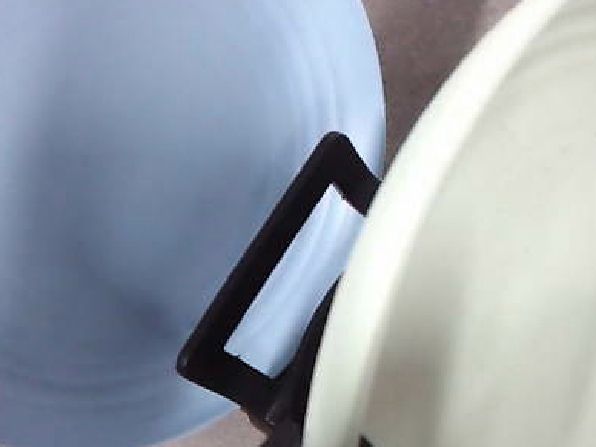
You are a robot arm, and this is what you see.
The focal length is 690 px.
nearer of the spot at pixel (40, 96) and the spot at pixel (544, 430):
The spot at pixel (544, 430).
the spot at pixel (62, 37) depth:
22.2 centimetres.
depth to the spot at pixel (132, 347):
26.4 centimetres.
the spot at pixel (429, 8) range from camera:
36.4 centimetres.
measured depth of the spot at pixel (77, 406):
24.6 centimetres.
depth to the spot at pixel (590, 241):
16.1 centimetres.
